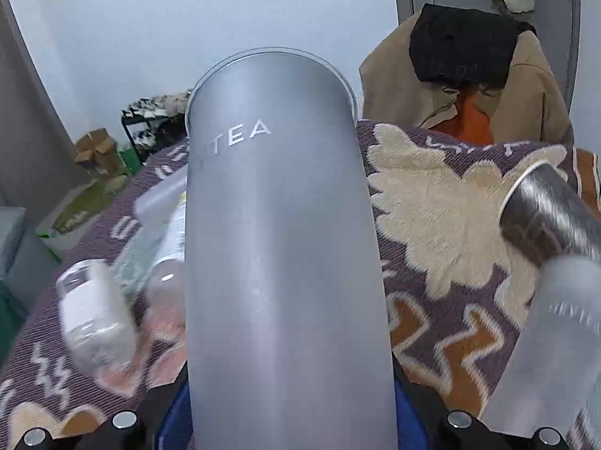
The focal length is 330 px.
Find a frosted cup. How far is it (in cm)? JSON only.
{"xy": [291, 383], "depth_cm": 7.8}
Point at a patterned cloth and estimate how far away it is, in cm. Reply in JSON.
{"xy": [458, 288], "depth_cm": 26.1}
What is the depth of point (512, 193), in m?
0.24
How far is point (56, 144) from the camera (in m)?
2.07
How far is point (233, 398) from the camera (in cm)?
8.0
